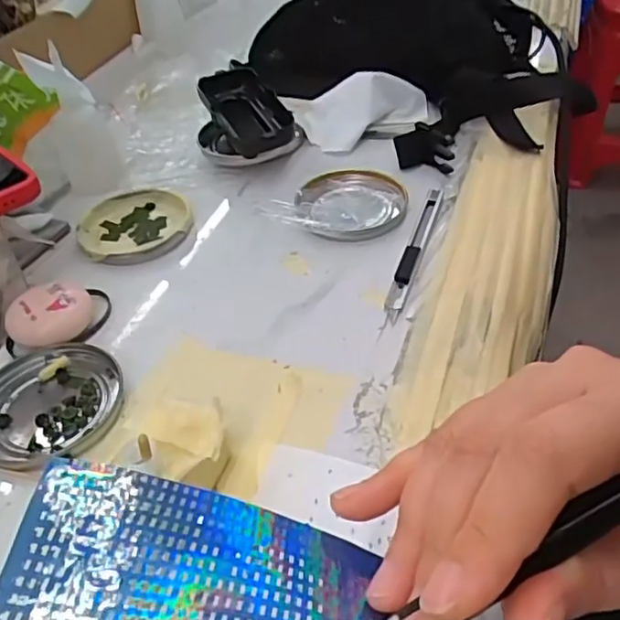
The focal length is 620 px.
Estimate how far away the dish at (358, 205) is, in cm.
44.1
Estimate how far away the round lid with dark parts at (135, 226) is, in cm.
44.6
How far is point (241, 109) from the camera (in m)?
0.489
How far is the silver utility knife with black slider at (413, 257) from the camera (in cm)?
40.3
